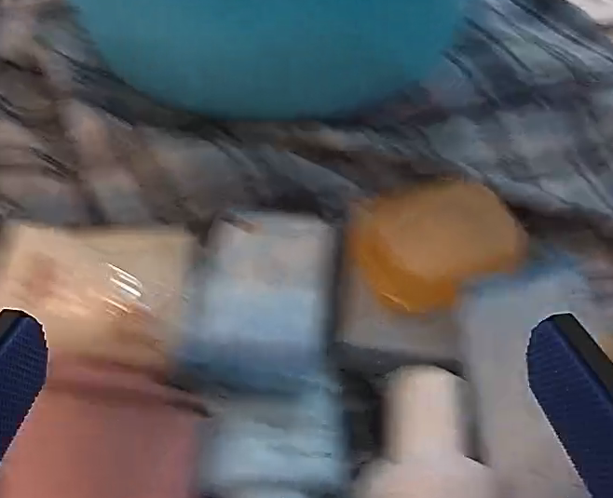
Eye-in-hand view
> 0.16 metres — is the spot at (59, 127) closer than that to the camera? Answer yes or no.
no
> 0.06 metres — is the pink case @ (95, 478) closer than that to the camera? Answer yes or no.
no
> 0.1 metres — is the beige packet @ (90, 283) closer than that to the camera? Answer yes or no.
no
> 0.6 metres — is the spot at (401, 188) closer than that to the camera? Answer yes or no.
yes
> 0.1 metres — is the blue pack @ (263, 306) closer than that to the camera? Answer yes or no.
no
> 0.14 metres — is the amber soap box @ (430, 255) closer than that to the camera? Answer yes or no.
no
